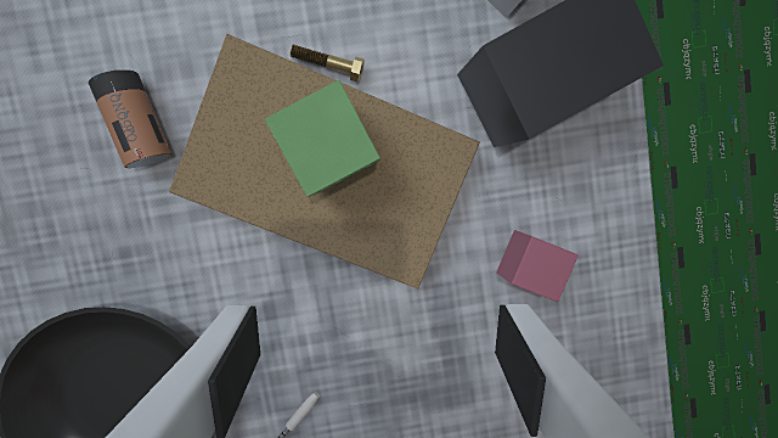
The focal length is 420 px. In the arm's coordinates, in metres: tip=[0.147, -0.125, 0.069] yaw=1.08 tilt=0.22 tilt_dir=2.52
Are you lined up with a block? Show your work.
Block: pixel (322, 139)
Spot straight below the gripper: (373, 262)
Error right in the image ≈ -0.024 m
Error up in the image ≈ 0.068 m
Image right, in the arm's axes = (cos(yaw), sin(yaw)) = (cos(1.08), sin(1.08)) = (0.471, 0.882)
Image up, in the arm's axes = (-sin(yaw), cos(yaw)) = (-0.882, 0.471)
Move = error right × image right + error up × image up = -0.024 × (0.471, 0.882) + 0.068 × (-0.882, 0.471) = (-0.071, 0.011) m
Goal = tip + move = (0.147, -0.125) + (-0.071, 0.011) = (0.076, -0.114) m
Distance to move = √((-0.071)² + 0.011²) = 0.072 m
Lined up (within 0.02 m)? 0.072 ≥ 0.02, so no
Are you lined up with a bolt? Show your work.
Bolt: pixel (330, 61)
Spot straight below the gripper: (373, 262)
Error right in the image ≈ -0.026 m
Error up in the image ≈ 0.118 m
Image right, in the arm's axes = (cos(yaw), sin(yaw)) = (cos(1.08), sin(1.08)) = (0.471, 0.882)
Image up, in the arm's axes = (-sin(yaw), cos(yaw)) = (-0.882, 0.471)
Move = error right × image right + error up × image up = -0.026 × (0.471, 0.882) + 0.118 × (-0.882, 0.471) = (-0.116, 0.033) m
Goal = tip + move = (0.147, -0.125) + (-0.116, 0.033) = (0.031, -0.092) m
Distance to move = √((-0.116)² + 0.033²) = 0.121 m
Lined up (within 0.02 m)? 0.121 ≥ 0.02, so no
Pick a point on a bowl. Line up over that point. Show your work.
Bowl: pixel (84, 372)
Spot straight below the gripper: (373, 262)
Error right in the image ≈ -0.184 m
Error up in the image ≈ -0.073 m
Image right, in the arm's axes = (cos(yaw), sin(yaw)) = (cos(1.08), sin(1.08)) = (0.471, 0.882)
Image up, in the arm's axes = (-sin(yaw), cos(yaw)) = (-0.882, 0.471)
Move = error right × image right + error up × image up = -0.184 × (0.471, 0.882) + (-0.073) × (-0.882, 0.471) = (-0.022, -0.197) m
Goal = tip + move = (0.147, -0.125) + (-0.022, -0.197) = (0.125, -0.322) m
Distance to move = √((-0.022)² + (-0.197)²) = 0.198 m
Lined up before the move (within 0.02 m)? 0.198 ≥ 0.02, so no
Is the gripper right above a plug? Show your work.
Plug: pixel (299, 414)
Spot straight below the gripper: (373, 262)
Error right in the image ≈ -0.050 m
Error up in the image ≈ -0.105 m
Image right, in the arm's axes = (cos(yaw), sin(yaw)) = (cos(1.08), sin(1.08)) = (0.471, 0.882)
Image up, in the arm's axes = (-sin(yaw), cos(yaw)) = (-0.882, 0.471)
Move = error right × image right + error up × image up = -0.050 × (0.471, 0.882) + (-0.105) × (-0.882, 0.471) = (0.069, -0.094) m
Goal = tip + move = (0.147, -0.125) + (0.069, -0.094) = (0.216, -0.219) m
Distance to move = √(0.069² + (-0.094)²) = 0.117 m
Lined up (within 0.02 m)? 0.117 ≥ 0.02, so no
